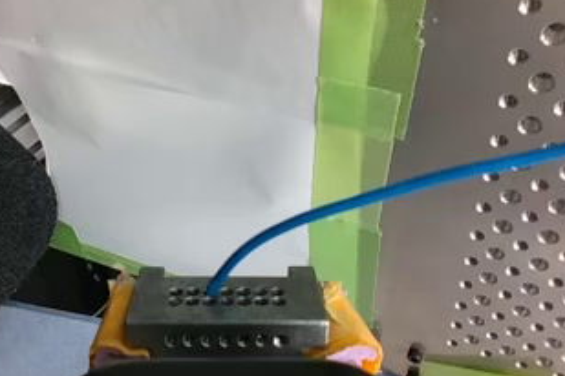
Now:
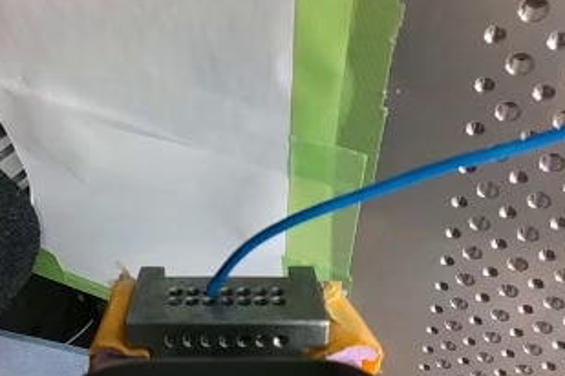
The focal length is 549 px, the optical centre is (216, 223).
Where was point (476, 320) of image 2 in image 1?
[513, 271]
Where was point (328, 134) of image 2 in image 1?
[359, 73]
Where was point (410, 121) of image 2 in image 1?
[448, 53]
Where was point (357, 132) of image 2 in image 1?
[390, 69]
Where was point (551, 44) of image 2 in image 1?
out of view
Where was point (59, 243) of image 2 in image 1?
[76, 214]
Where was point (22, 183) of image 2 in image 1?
[38, 154]
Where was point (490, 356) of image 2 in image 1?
[527, 310]
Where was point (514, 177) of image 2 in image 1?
[559, 110]
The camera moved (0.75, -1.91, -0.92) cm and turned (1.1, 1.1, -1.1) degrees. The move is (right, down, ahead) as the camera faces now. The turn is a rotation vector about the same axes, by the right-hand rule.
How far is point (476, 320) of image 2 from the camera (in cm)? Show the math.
Same point in image 1: (513, 271)
Lens distortion: small
Corrected for the turn = (513, 271) rotated by (-1.1, -1.1, 1.1) degrees = (499, 287)
Parallax in y = 287 - 320 = -33 px
Pixels from centre = 287 - 223 = 64 px
Depth = (focal length * move down - pixels from centre * move ahead) / parallax = (549 * (-1.91) - 64 * (-0.92)) / (-33) = (-1048.59 - (-58.88)) / (-33) = -989.71 / (-33) = 30.0 cm
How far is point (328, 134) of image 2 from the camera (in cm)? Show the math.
Same point in image 1: (359, 73)
Lens distortion: small
Corrected for the turn = (359, 73) rotated by (-1.1, -1.1, 1.1) degrees = (350, 88)
Parallax in y = 88 - 134 = -46 px
Pixels from centre = 88 - 223 = -135 px
Depth = (focal length * move down - pixels from centre * move ahead) / parallax = (549 * (-1.91) - (-135) * (-0.92)) / (-46) = (-1048.59 - 124.2) / (-46) = -1172.79 / (-46) = 25.5 cm
